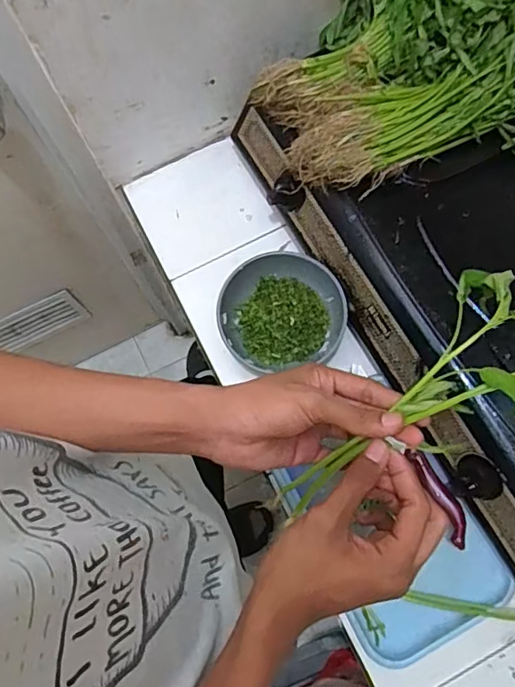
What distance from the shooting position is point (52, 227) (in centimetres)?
94.4

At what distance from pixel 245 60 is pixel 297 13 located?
8.4 cm

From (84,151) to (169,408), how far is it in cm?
56.2

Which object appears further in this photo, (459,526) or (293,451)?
(459,526)

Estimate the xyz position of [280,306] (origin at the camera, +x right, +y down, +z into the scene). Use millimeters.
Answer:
(30, -47, 678)

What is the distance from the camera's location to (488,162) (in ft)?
2.108

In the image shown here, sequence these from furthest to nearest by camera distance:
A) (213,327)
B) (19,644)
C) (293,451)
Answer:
1. (213,327)
2. (293,451)
3. (19,644)

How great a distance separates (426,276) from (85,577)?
1.570ft

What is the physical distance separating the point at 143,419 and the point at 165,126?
496mm

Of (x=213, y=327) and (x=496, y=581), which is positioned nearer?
(x=496, y=581)

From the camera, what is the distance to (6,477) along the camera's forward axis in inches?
11.94

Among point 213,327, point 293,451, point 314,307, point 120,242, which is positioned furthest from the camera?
point 120,242

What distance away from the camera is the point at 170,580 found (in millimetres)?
378

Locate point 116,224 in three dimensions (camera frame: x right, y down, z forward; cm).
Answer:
(-25.7, -21.9, 98.2)

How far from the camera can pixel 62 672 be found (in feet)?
0.883

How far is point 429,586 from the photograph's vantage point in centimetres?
63.8

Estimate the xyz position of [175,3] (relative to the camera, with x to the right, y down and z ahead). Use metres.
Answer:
(-0.088, -0.366, 0.574)

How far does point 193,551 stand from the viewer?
404mm

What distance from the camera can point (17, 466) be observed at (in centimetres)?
31.3

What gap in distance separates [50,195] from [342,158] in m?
0.503

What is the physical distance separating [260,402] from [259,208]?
0.464 m

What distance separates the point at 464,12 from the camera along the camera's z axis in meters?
0.603
